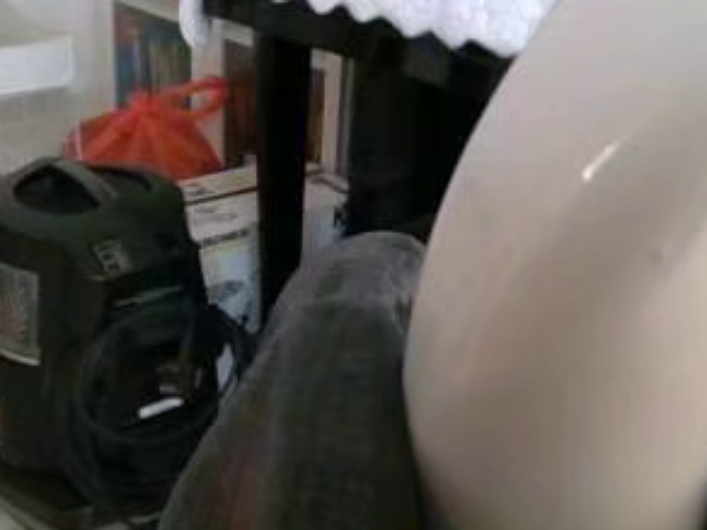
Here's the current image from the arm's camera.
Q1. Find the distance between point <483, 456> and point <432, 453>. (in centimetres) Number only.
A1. 0.4

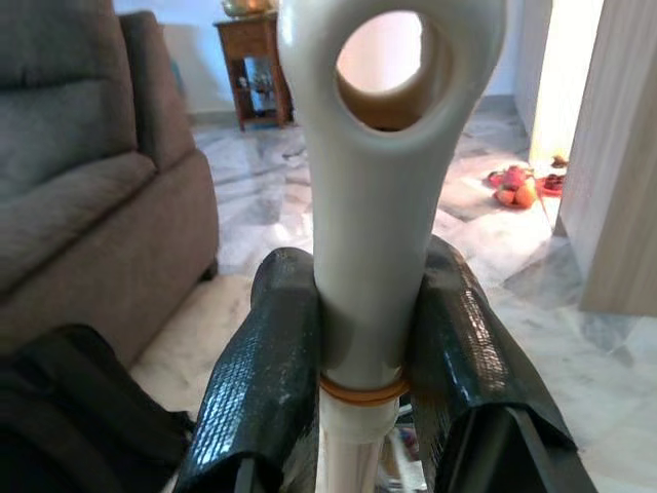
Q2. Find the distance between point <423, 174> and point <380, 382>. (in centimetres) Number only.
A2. 4.8

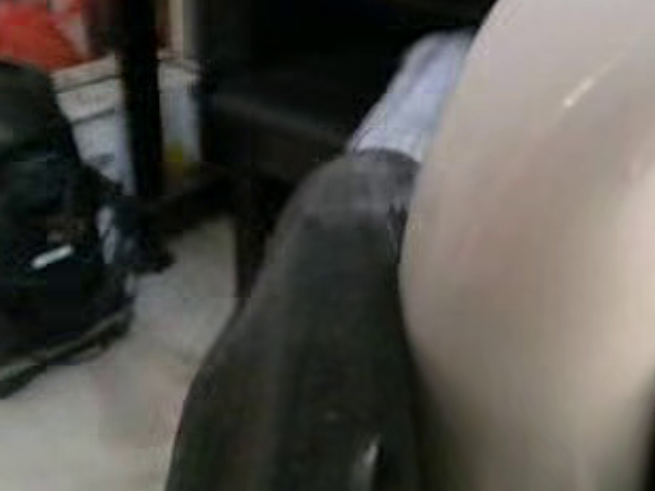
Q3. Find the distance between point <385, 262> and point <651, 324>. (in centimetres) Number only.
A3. 2.0

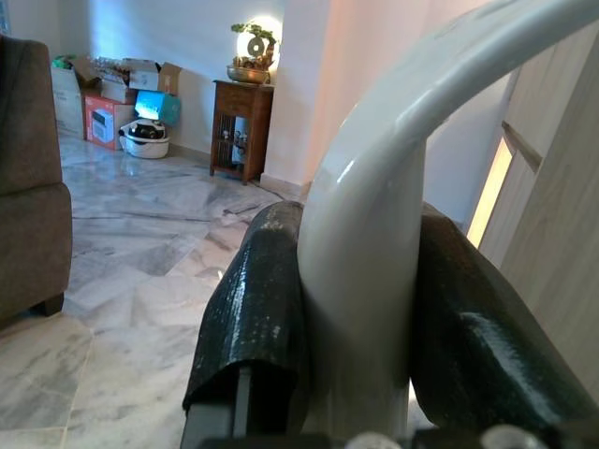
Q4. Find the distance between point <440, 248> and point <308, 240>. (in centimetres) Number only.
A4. 2.3

